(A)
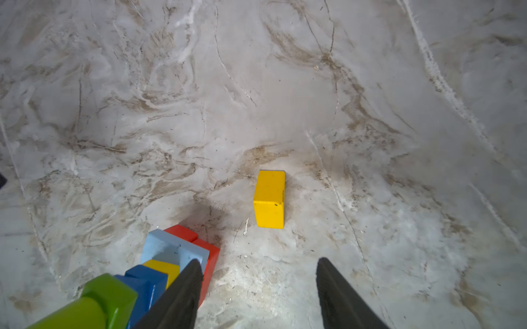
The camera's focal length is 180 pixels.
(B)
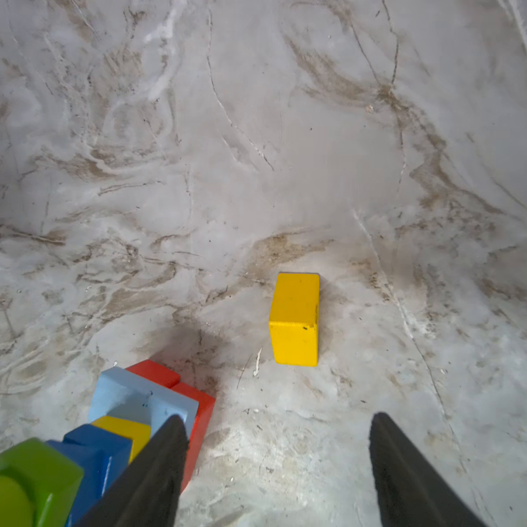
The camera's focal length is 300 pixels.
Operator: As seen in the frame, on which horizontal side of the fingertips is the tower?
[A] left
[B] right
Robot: [A]
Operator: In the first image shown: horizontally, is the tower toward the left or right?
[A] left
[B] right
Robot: [A]
